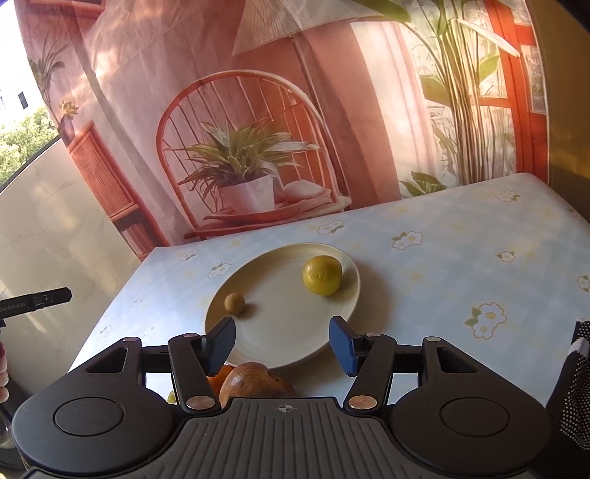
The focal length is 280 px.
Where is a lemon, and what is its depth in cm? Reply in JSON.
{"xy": [322, 272], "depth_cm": 30.0}
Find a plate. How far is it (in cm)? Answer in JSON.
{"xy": [281, 326], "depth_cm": 31.2}
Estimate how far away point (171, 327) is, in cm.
39.4
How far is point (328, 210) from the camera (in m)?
0.600
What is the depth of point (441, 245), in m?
0.311
